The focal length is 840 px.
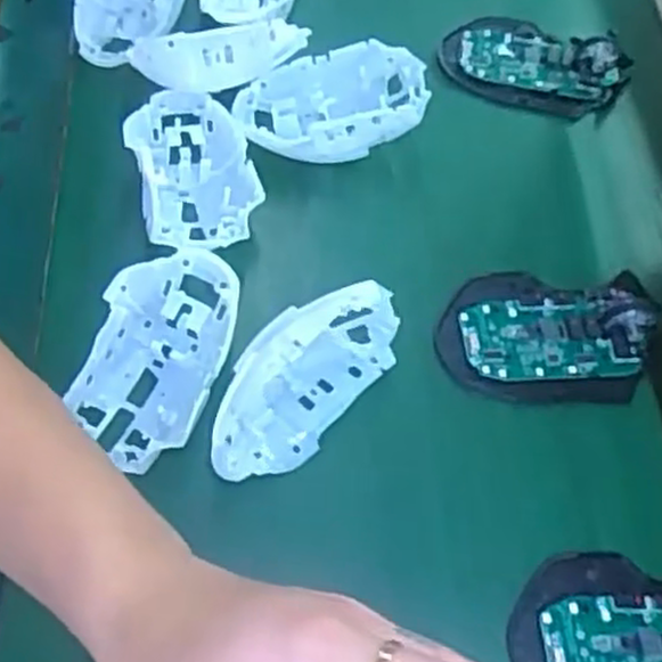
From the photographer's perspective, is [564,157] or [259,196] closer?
[259,196]

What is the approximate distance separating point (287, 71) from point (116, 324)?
20.1cm

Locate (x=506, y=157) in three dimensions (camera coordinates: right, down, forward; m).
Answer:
(0.108, -0.109, 0.531)

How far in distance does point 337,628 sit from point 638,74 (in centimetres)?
43.9

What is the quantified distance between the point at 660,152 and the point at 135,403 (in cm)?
36.2

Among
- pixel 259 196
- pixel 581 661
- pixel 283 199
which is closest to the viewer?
pixel 581 661

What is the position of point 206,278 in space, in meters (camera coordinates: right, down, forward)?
(-0.065, -0.028, 0.430)

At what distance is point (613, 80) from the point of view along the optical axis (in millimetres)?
550

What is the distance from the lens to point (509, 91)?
54.9 cm

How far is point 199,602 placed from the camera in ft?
0.930

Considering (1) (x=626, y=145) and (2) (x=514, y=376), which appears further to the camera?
(1) (x=626, y=145)

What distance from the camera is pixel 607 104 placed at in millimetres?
551

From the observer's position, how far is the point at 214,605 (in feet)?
0.920

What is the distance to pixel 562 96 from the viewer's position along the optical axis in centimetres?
54.9

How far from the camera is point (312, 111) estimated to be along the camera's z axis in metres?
0.518

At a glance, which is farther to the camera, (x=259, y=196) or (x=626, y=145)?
(x=626, y=145)

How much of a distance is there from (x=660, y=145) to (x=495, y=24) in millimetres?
131

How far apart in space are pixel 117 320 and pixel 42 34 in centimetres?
23.3

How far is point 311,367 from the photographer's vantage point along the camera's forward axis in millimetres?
433

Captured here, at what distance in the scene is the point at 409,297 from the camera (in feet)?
1.556

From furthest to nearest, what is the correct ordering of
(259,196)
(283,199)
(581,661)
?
1. (283,199)
2. (259,196)
3. (581,661)

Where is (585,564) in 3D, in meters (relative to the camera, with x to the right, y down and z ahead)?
(0.115, 0.106, 0.422)

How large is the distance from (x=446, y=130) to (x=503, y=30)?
9.0cm
